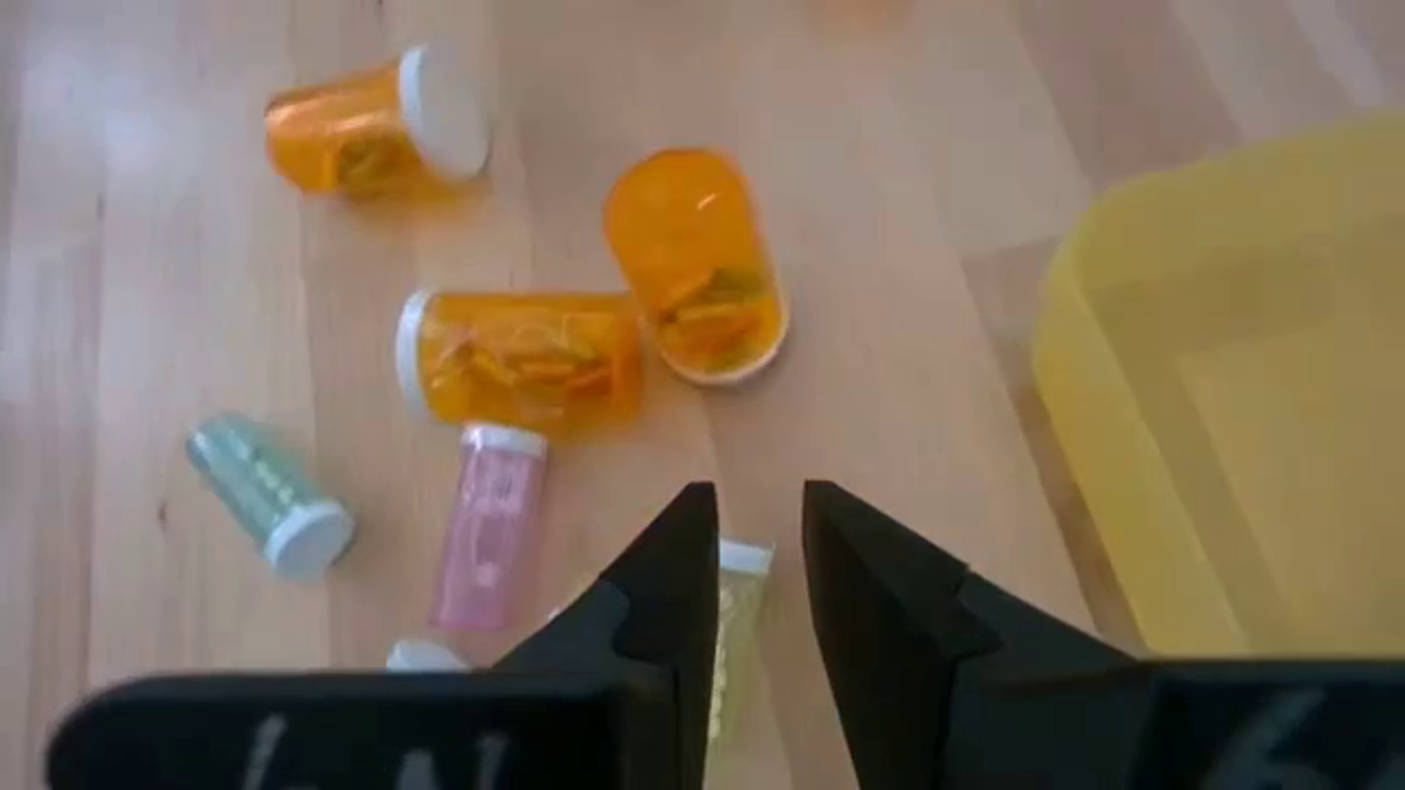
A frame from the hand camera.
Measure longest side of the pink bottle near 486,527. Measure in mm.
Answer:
63 millimeters.
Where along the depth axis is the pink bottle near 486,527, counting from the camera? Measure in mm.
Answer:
220 millimeters.
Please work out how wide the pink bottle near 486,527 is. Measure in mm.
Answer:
26 millimeters.
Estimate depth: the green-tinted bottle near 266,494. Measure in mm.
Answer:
228 millimeters.
